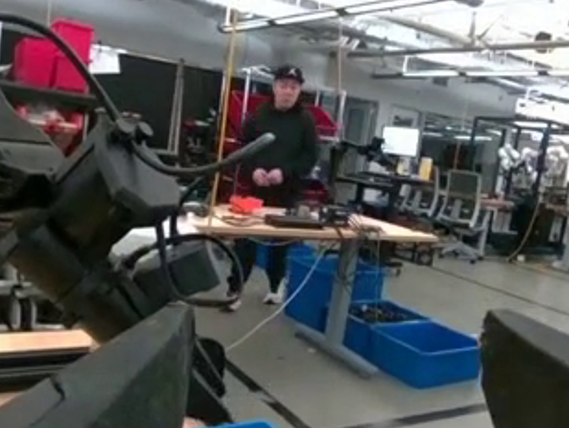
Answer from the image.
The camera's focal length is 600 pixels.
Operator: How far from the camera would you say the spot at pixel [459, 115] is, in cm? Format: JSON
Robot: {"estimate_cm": 551.2}
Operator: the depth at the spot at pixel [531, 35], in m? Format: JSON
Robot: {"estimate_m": 5.210}
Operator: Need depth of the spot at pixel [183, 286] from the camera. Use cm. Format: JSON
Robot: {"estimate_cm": 44.5}
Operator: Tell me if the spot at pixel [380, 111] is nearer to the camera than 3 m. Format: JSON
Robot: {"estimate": false}
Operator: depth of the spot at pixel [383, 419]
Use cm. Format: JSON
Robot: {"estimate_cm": 254.9}
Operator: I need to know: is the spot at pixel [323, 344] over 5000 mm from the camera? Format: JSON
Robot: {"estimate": false}
